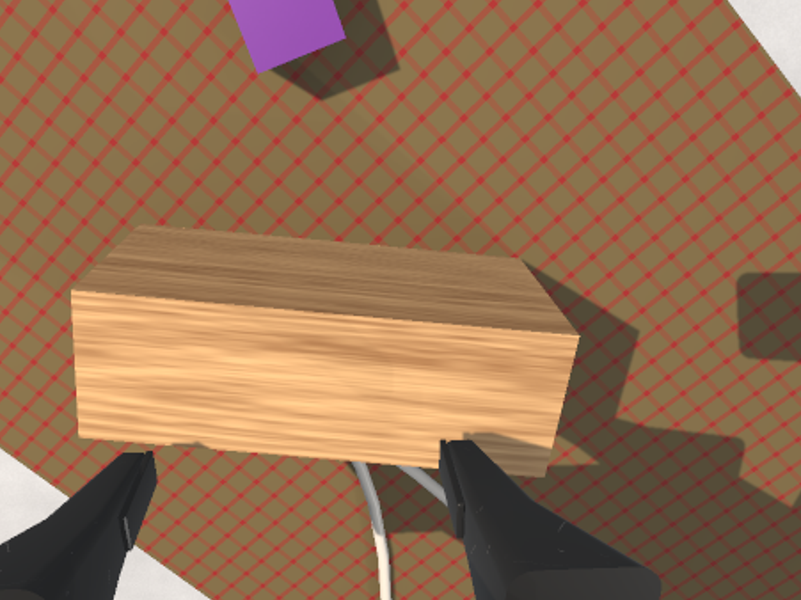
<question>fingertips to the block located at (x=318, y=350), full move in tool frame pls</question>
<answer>Right by 0.6 cm, up by 2.6 cm and forward by 1.2 cm.</answer>
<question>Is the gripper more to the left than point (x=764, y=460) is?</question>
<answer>Yes.</answer>
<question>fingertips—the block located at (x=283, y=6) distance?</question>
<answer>12.0 cm.</answer>
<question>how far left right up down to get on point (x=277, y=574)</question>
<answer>Left by 1.3 cm and down by 11.1 cm.</answer>
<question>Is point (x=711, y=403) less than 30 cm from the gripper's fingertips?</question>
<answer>Yes.</answer>
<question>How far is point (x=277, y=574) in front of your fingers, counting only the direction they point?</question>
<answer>7.6 cm.</answer>
